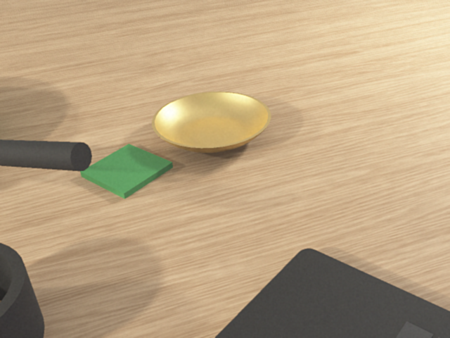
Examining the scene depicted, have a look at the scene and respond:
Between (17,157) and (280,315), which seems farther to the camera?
(17,157)

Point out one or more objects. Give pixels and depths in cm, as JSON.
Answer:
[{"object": "bowl", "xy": [211, 121], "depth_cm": 55.9}]

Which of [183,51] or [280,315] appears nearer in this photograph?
[280,315]

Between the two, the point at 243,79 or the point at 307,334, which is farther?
the point at 243,79

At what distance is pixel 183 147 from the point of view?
1.604 ft

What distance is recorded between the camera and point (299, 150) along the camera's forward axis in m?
0.509

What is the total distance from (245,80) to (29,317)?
41.1 centimetres

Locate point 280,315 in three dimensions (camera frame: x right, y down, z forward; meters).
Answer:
(0.034, 0.090, 0.327)

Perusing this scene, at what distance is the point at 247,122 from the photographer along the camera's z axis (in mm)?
549

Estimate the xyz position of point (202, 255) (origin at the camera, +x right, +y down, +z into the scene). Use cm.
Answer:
(-1.7, 6.4, 39.4)

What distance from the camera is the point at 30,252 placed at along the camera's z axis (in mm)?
408

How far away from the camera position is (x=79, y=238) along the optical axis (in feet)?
1.373

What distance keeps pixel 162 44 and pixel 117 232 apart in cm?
42.1

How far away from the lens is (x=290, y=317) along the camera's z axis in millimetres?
326

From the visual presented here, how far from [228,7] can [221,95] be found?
1.257 feet

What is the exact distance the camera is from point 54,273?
38.7 centimetres

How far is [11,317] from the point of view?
300 millimetres

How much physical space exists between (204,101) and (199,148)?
0.108m
